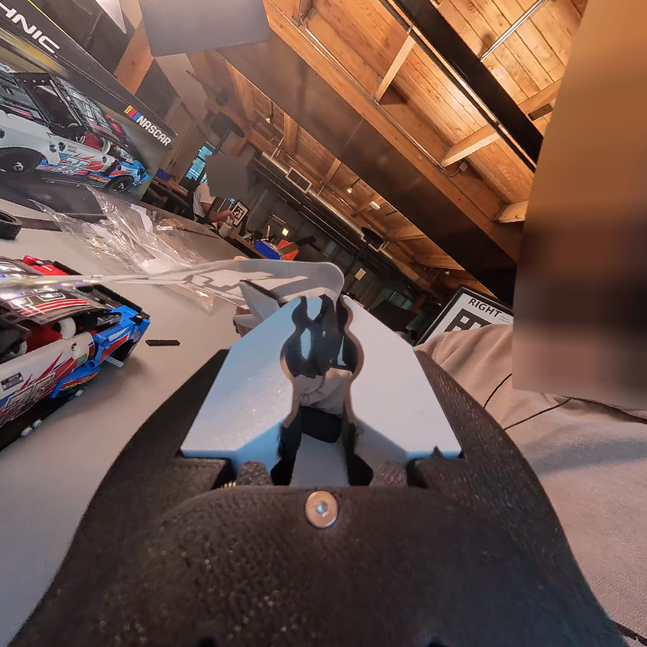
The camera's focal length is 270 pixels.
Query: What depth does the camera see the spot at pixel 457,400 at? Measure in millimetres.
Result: 77 mm
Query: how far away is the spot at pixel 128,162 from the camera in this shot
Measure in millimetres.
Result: 535 mm
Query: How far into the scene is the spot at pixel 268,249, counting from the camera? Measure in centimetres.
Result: 282.9 cm
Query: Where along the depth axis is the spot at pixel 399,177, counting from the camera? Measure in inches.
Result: 157.4 in
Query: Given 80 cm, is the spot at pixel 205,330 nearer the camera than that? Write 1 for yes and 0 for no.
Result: 1
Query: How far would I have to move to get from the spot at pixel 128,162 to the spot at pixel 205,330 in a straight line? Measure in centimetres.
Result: 37.6 cm
